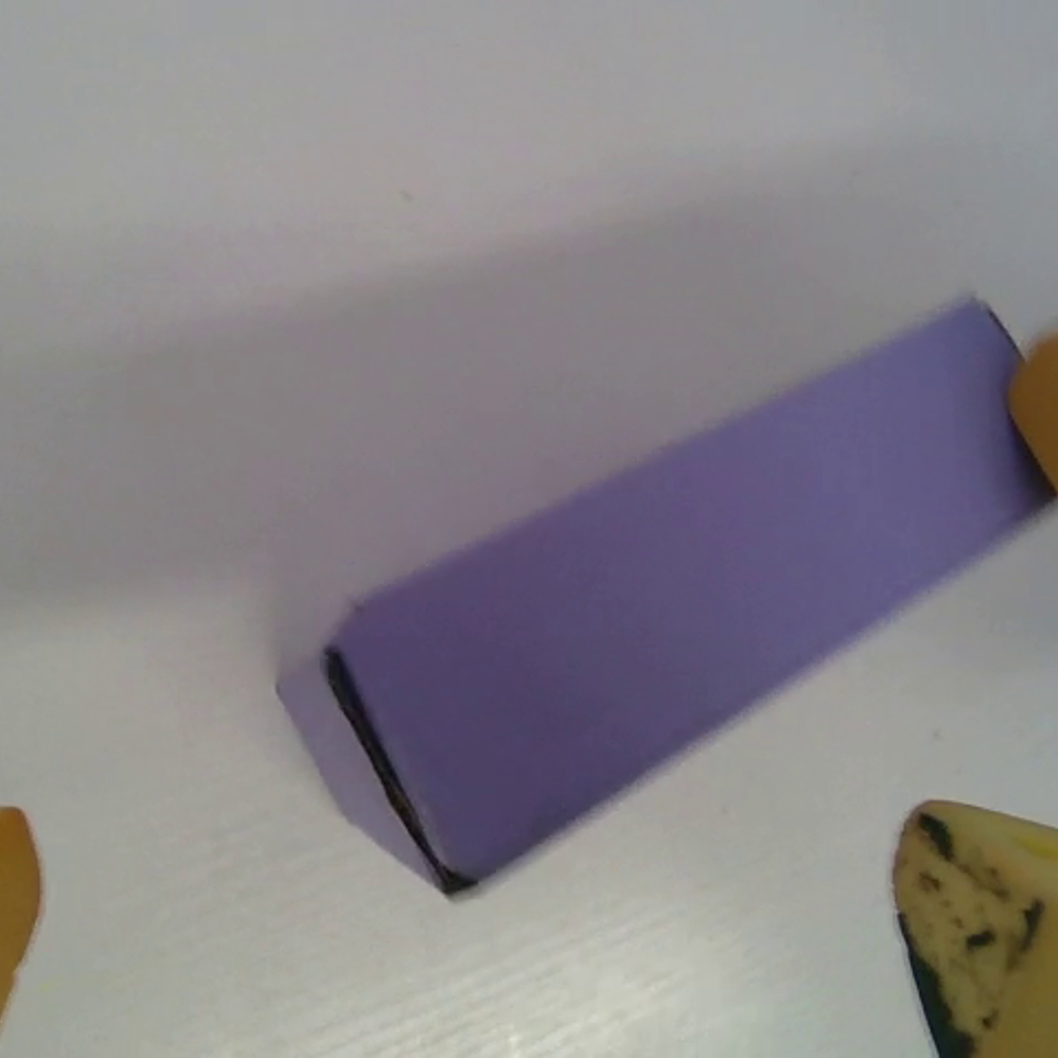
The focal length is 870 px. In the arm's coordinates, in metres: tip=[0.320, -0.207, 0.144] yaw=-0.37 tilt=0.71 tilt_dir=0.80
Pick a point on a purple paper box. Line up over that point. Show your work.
Purple paper box: at (521, 677)
Where the gripper would land: (407, 815)
Offset right in the image ≈ 0.017 m
Offset up in the image ≈ 0.018 m
Image right, in the arm's axes = (cos(yaw), sin(yaw)) = (cos(-0.37), sin(-0.37)) = (0.932, -0.362)
Image up, in the arm's axes = (-sin(yaw), cos(yaw)) = (0.362, 0.932)
Move = offset right × image right + offset up × image up = 0.017 × (0.932, -0.362) + 0.018 × (0.362, 0.932) = (0.022, 0.011) m
New position = tip + move = (0.320, -0.207) + (0.022, 0.011) = (0.342, -0.196) m
Distance to move = √(0.022² + 0.011²) = 0.025 m
Already lined up (within 0.02 m)? 0.025 ≥ 0.02, so no
